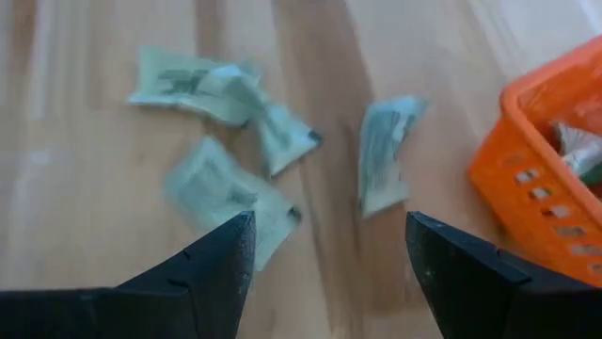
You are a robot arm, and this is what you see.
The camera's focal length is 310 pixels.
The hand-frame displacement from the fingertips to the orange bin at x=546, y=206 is 70 mm right, 9 mm up and 5 mm back.
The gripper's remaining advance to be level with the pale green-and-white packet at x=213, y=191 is 28 mm.
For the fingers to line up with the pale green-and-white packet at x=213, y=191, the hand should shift 51 mm left.
